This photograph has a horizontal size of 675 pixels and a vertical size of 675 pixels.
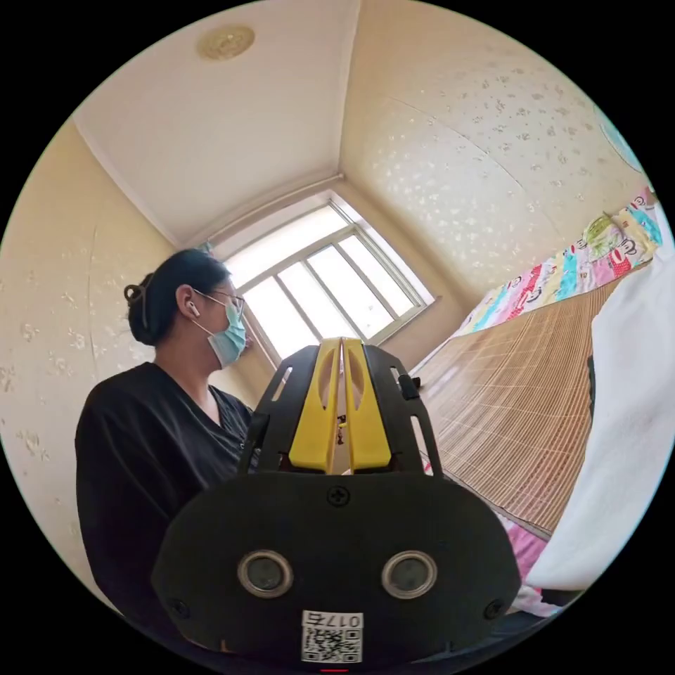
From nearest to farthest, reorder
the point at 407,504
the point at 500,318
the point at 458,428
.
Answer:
the point at 407,504, the point at 458,428, the point at 500,318

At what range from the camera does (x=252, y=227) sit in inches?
83.15

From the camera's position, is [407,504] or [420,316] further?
[420,316]

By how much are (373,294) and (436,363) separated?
1.267m

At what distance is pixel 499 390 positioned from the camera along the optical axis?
514 millimetres

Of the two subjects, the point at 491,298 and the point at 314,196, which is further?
the point at 314,196

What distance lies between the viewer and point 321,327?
211.2cm

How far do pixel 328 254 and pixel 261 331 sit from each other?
4.082ft

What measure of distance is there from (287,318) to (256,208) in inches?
59.80

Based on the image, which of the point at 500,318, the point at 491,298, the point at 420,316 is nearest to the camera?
the point at 500,318

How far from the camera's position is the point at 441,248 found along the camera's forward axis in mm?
1821

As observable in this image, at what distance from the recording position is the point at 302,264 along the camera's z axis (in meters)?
2.256

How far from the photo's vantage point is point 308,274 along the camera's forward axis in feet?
7.329

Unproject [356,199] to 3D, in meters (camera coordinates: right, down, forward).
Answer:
(0.312, -1.944, 2.209)

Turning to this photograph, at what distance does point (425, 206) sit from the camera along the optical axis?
1623 millimetres

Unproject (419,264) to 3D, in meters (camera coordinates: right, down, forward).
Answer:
(1.017, -0.945, 2.071)

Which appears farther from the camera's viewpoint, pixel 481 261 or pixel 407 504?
pixel 481 261

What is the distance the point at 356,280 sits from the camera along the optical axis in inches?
88.65

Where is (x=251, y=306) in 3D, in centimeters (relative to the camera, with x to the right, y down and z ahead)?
(-93.4, -43.2, 211.7)

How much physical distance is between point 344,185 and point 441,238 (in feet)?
5.204

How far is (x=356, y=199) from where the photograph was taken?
7.248ft

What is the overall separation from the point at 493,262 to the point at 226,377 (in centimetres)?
257.1

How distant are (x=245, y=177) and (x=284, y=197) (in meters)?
0.603
